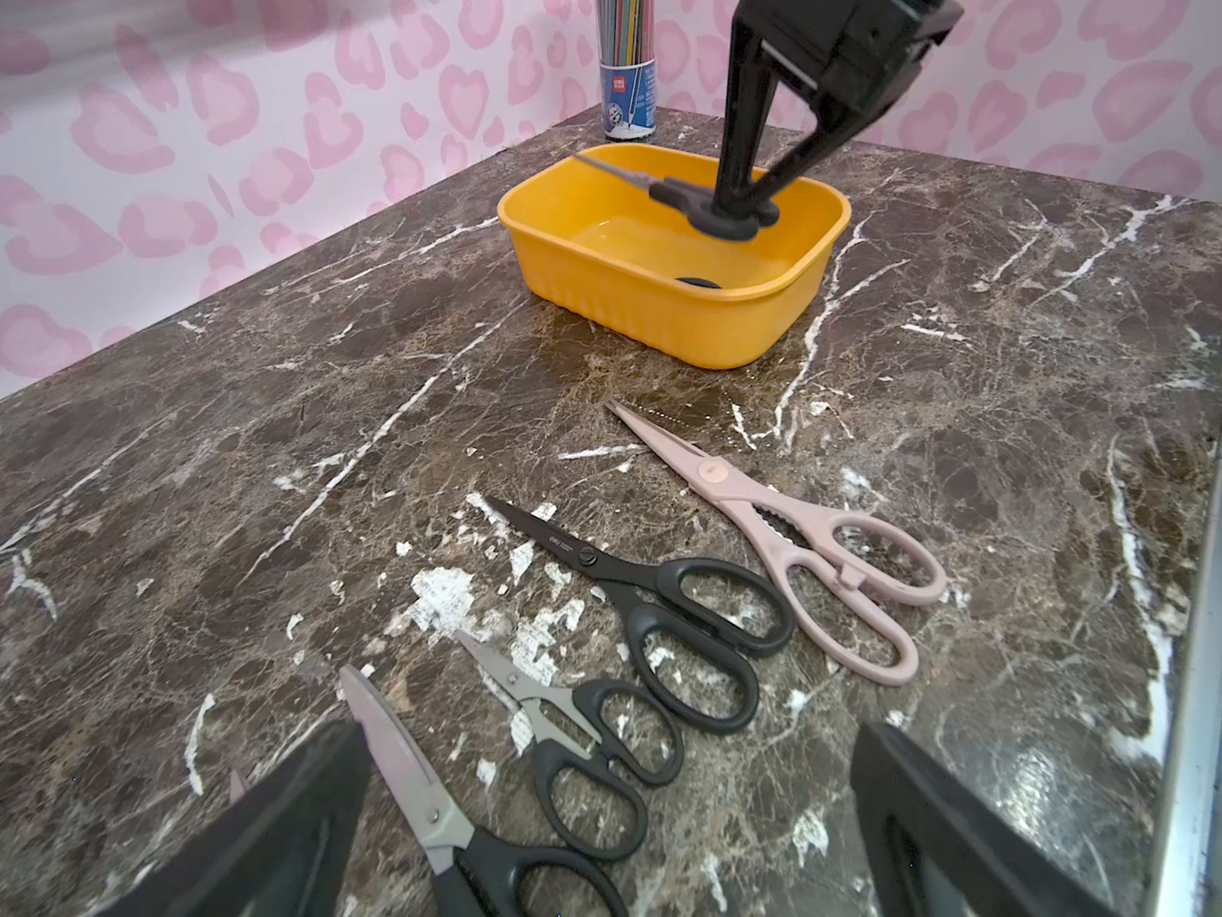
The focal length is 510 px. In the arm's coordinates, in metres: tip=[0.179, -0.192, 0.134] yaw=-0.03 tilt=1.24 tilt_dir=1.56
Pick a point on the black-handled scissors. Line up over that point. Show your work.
Black-handled scissors: pixel (478, 867)
Spot straight below the gripper: (628, 861)
Gap right in the picture ≈ -0.053 m
Gap up in the picture ≈ -0.002 m
Picture right, in the arm's axes = (cos(yaw), sin(yaw)) = (cos(-0.03), sin(-0.03)) = (1.000, -0.030)
Picture up, in the arm's axes = (-sin(yaw), cos(yaw)) = (0.030, 1.000)
Move = gap right × picture right + gap up × picture up = -0.053 × (1.000, -0.030) + (-0.002) × (0.030, 1.000) = (-0.053, 0.000) m
New position = tip + move = (0.179, -0.192) + (-0.053, 0.000) = (0.126, -0.192) m
Distance to move = √((-0.053)² + 0.000²) = 0.053 m
Lined up already (within 0.02 m)? 0.053 ≥ 0.02, so no
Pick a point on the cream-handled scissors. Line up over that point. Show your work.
Cream-handled scissors: pixel (712, 475)
Spot straight below the gripper: (628, 861)
Gap right in the picture ≈ 0.050 m
Gap up in the picture ≈ 0.161 m
Picture right, in the arm's axes = (cos(yaw), sin(yaw)) = (cos(-0.03), sin(-0.03)) = (1.000, -0.030)
Picture up, in the arm's axes = (-sin(yaw), cos(yaw)) = (0.030, 1.000)
Move = gap right × picture right + gap up × picture up = 0.050 × (1.000, -0.030) + 0.161 × (0.030, 1.000) = (0.055, 0.160) m
New position = tip + move = (0.179, -0.192) + (0.055, 0.160) = (0.234, -0.032) m
Distance to move = √(0.055² + 0.160²) = 0.169 m
Lined up already (within 0.02 m)? 0.169 ≥ 0.02, so no
